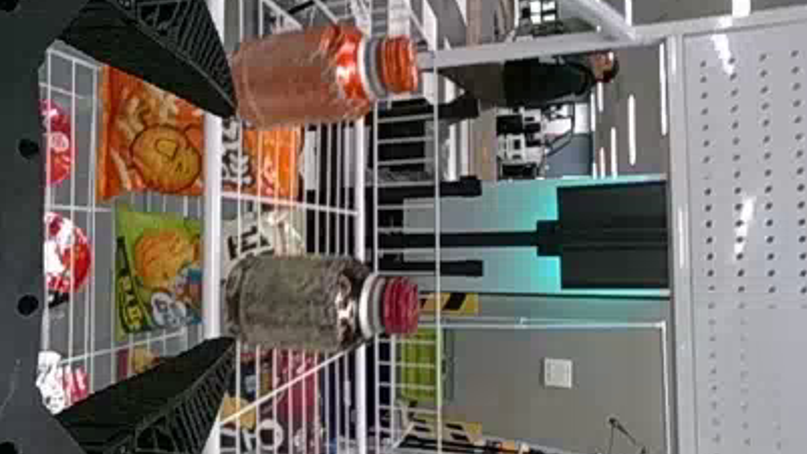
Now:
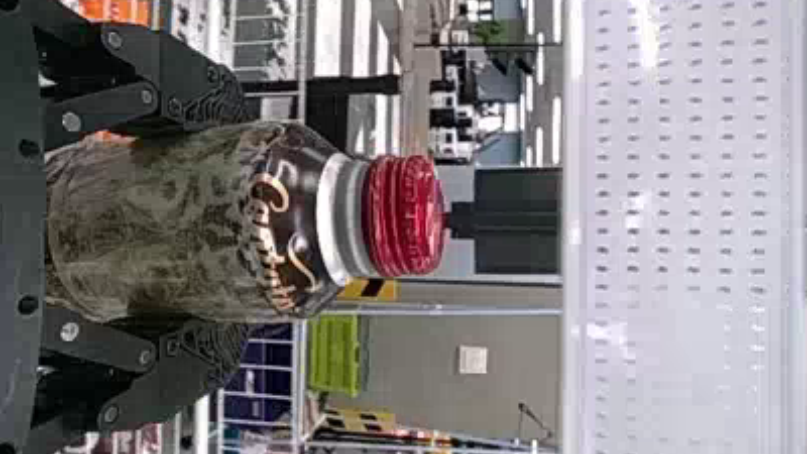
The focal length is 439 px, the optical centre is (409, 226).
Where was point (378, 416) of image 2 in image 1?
[465, 426]
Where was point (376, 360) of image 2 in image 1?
[461, 371]
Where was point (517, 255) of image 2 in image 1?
[605, 271]
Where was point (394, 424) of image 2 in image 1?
[480, 434]
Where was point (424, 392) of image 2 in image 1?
[509, 404]
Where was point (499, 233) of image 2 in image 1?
[585, 249]
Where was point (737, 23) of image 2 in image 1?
out of view
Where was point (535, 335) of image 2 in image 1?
[623, 348]
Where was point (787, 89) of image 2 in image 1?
out of view
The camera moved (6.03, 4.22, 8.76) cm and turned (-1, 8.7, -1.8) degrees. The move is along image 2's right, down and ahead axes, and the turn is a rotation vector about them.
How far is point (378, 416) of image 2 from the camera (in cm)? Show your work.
Same point in image 1: (465, 426)
Lens distortion: small
With the camera's turn undone = (465, 426) rotated by (1, -8.7, 1.8) degrees = (392, 416)
Shift in x = 392 − 378 = 14 px
Pixels from centre = 392 − 409 = -17 px
Depth = (focal length × move right − pixels from centre × move ahead) ÷ shift = (439 × 6.03 − (-17) × 8.76) ÷ 14 = (2647.17 − (-148.92)) ÷ 14 = 2796.09 ÷ 14 = 199.7 cm
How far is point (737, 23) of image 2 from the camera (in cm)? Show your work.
Same point in image 1: out of view, so can't triangulate
Depth ≈ 36.2 cm
